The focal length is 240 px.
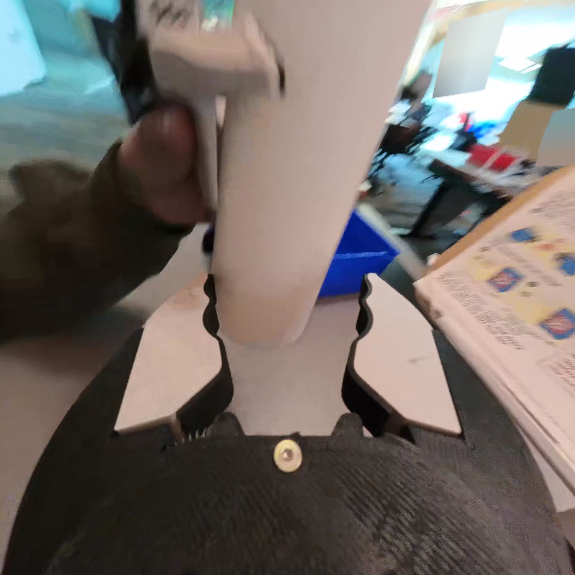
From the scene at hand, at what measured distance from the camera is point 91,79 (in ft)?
13.240

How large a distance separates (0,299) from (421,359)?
1.133 feet

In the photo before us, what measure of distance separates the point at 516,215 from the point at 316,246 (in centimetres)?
32.5

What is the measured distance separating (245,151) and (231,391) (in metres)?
0.084

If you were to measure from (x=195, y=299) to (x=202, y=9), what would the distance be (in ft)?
0.625

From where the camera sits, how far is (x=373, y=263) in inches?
16.09

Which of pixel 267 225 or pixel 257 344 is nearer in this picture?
pixel 267 225

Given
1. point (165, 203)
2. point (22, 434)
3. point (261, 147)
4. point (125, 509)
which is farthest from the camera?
point (22, 434)

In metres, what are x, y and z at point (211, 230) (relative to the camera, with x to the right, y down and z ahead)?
(-0.141, -0.106, 0.446)

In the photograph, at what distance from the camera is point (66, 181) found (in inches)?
7.72

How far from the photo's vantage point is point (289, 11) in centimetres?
6.7

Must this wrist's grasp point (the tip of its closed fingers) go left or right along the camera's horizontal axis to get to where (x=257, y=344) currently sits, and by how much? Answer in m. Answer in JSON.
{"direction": "left", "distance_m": 0.018}

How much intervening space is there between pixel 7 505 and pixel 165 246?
0.238 metres

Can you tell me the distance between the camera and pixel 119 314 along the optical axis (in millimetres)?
332

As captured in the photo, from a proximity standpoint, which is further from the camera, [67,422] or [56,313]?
[56,313]

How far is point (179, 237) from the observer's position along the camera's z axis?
0.707 feet

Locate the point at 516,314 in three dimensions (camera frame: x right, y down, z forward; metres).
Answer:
(0.246, 0.029, 0.259)

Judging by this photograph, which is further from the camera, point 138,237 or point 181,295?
point 138,237

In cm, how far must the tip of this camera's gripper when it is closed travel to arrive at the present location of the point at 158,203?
10.7

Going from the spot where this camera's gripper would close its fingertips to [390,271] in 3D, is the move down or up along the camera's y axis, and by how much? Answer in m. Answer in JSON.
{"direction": "up", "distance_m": 0.029}

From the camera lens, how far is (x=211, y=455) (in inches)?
1.96

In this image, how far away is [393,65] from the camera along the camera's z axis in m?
0.074

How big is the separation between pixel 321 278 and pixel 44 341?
35.2cm

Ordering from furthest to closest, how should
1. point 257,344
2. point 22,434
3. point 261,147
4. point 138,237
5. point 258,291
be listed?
point 22,434 → point 138,237 → point 257,344 → point 258,291 → point 261,147

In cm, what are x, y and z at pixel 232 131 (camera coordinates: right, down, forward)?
(-2.0, -5.6, 8.7)

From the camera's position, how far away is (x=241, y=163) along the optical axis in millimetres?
91

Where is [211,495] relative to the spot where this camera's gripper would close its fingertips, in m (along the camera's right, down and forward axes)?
(-0.014, 0.046, -0.100)
